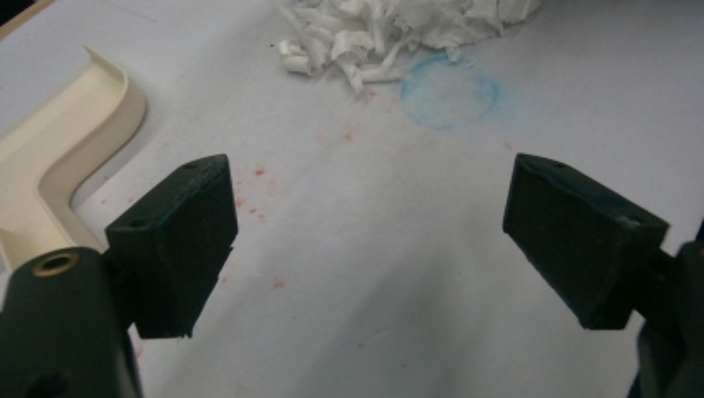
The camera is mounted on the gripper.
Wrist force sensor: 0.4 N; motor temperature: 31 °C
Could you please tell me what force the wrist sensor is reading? It reads 0.4 N.
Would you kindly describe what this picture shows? Two dark gripper fingers are open above a white surface with red specks and a blue ring-shaped stain, with a pile of crumpled white paper-like pieces at the top and a curved cream-coloured object on the left.
I'm wondering how far the spot at x=92, y=78 is from the shreds at x=391, y=25. A rough figure will do. Approximately 0.20m.
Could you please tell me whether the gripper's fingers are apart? Yes, the gripper's fingers are apart.
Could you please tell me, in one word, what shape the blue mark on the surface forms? Circle
